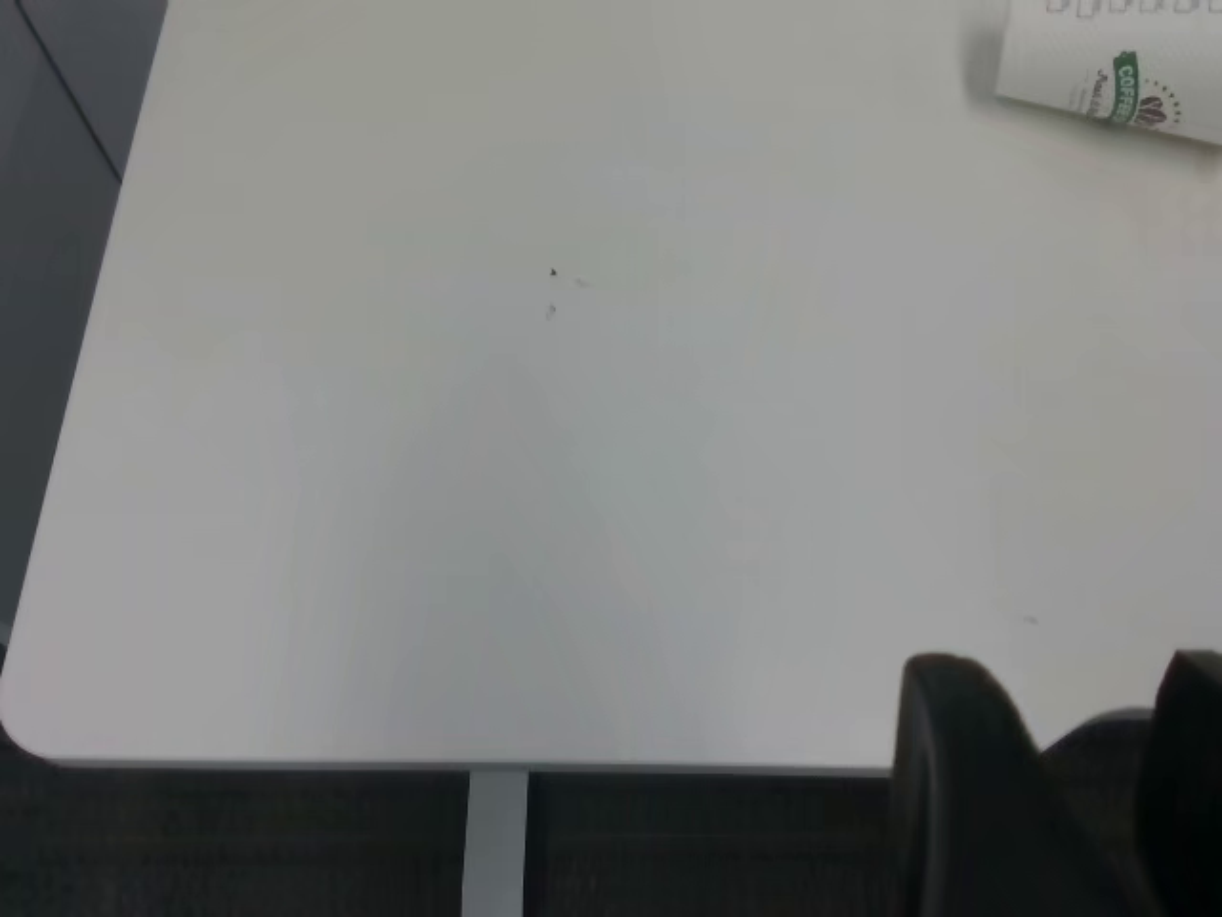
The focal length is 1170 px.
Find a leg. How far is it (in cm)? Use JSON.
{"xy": [497, 839], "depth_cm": 136.0}
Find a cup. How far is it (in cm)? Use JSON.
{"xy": [1125, 77], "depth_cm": 55.8}
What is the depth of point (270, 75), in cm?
62.4
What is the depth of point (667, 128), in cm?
60.3
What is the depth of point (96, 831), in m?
1.39
